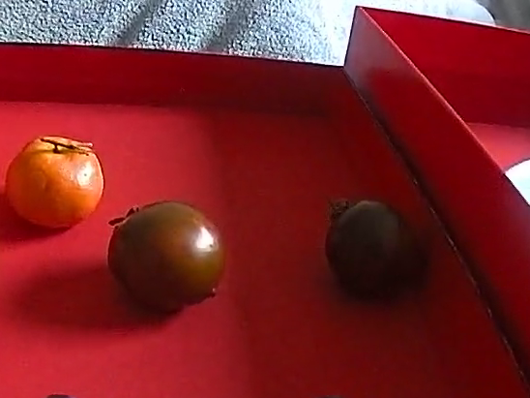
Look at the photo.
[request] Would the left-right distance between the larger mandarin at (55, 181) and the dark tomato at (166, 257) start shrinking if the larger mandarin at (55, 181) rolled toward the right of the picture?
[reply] yes
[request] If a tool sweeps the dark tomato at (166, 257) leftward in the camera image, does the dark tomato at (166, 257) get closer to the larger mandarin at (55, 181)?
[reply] yes
